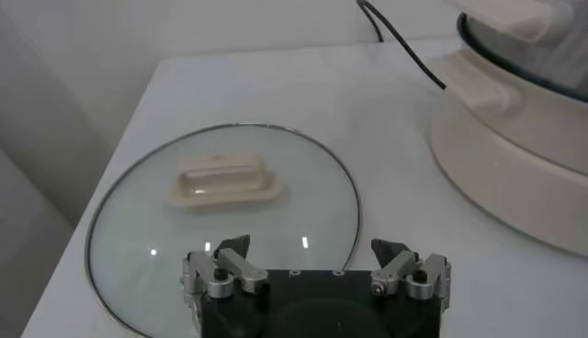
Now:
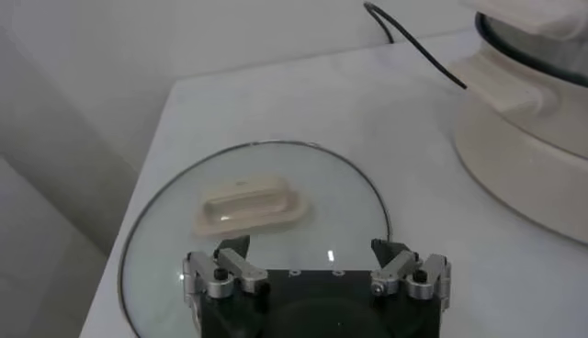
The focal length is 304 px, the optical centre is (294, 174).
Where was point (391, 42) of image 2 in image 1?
[381, 41]
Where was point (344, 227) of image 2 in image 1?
[316, 210]
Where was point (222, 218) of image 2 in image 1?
[198, 191]
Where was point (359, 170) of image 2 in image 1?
[337, 158]
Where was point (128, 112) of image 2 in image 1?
[109, 84]
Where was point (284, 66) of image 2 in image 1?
[273, 53]
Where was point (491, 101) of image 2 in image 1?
[463, 97]
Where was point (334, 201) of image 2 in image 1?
[310, 185]
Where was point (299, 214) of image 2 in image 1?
[274, 194]
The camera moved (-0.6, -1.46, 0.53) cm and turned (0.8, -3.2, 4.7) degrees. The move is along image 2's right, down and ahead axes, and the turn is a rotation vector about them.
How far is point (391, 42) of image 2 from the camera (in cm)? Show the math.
Match in image 1: (381, 41)
Lens distortion: small
Without the rotation = (381, 41) rotated by (-0.8, 3.2, -4.7) degrees = (388, 36)
Parallax in y = 36 − 42 = -6 px, too small to triangulate
Depth by eye ≈ 60.3 cm
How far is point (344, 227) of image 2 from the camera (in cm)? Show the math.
Match in image 1: (316, 210)
Lens distortion: small
Without the rotation = (316, 210) rotated by (-0.8, 3.2, -4.7) degrees = (336, 212)
Parallax in y = 212 − 227 = -15 px
Pixels from centre = 212 − 174 = 38 px
Depth = (focal length × move down − pixels from centre × move ahead) ÷ parallax = (304 × (-1.46) − 38 × 0.53) ÷ (-15) = (-443.84 − 20.14) ÷ (-15) = -463.98 ÷ (-15) = 30.9 cm
